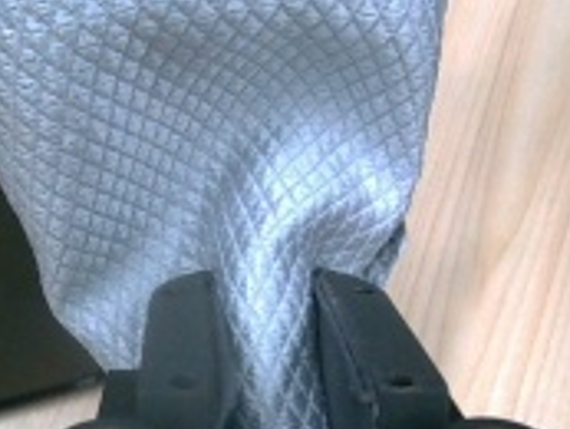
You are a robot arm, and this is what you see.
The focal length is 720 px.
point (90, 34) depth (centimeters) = 7.9
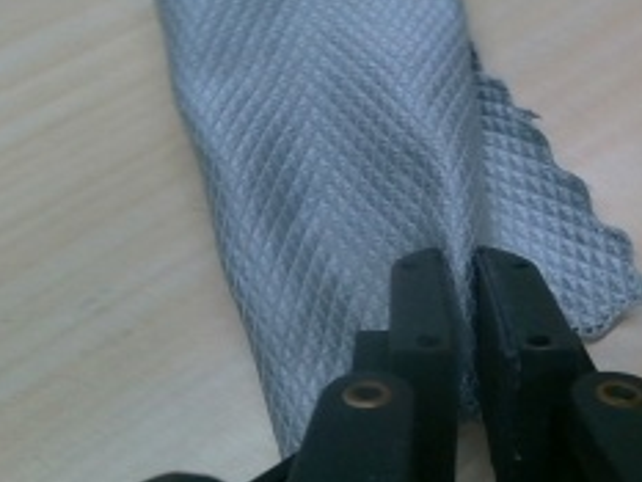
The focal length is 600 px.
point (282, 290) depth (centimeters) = 10.1
